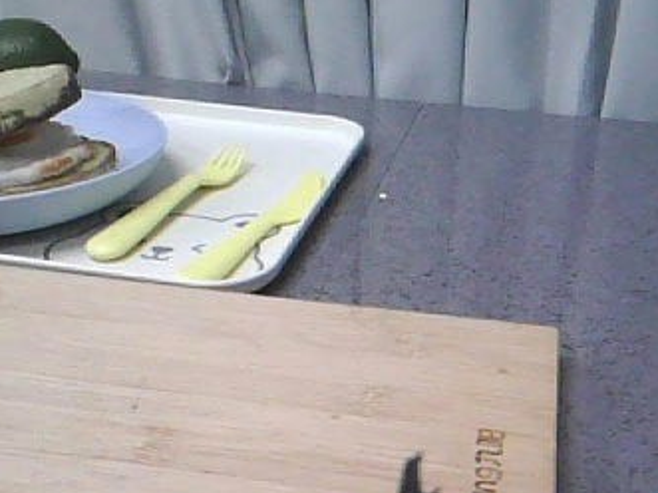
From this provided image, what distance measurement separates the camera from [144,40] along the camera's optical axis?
848 millimetres

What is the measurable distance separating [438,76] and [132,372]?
46.4 cm

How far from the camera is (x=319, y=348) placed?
0.413 metres

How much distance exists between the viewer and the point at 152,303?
448 mm

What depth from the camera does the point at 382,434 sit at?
358 millimetres

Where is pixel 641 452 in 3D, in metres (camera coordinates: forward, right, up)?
(0.375, 0.122, -0.080)

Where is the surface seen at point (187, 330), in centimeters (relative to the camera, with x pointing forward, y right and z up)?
(42.6, -6.1, -3.7)

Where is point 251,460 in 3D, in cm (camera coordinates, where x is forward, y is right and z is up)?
(34.4, -2.7, -7.6)

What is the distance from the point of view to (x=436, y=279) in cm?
50.9

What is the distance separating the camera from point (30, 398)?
0.379 metres

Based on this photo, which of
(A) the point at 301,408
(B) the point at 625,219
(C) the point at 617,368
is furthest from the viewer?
(B) the point at 625,219

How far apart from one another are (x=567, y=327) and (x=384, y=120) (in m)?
0.328

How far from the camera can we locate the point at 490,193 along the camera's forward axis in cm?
62.0

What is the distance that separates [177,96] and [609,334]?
456 mm

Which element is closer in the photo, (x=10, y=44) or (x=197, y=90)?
(x=10, y=44)

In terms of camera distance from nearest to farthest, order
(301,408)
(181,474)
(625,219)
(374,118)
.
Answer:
(181,474) < (301,408) < (625,219) < (374,118)

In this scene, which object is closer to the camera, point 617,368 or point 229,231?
point 617,368

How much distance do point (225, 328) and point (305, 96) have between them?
41.1cm

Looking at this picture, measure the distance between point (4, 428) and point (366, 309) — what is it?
163mm

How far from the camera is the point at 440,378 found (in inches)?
15.45

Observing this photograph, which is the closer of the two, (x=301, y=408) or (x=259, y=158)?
(x=301, y=408)

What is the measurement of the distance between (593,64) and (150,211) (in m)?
0.380

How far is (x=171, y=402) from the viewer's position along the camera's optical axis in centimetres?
37.6
